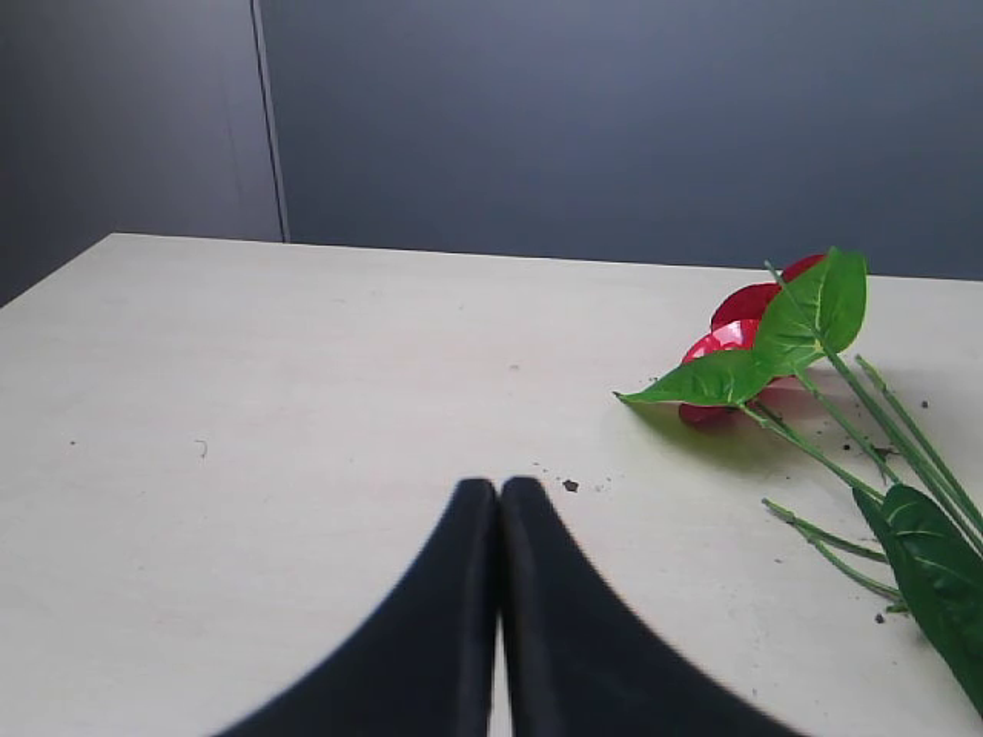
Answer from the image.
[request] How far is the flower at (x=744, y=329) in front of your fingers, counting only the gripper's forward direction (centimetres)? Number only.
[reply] 34.8
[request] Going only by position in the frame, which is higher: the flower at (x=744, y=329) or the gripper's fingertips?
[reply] the flower at (x=744, y=329)
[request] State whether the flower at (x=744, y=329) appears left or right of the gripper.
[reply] right
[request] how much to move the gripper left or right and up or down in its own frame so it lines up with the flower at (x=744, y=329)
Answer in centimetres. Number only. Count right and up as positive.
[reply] [15.9, -9.3]
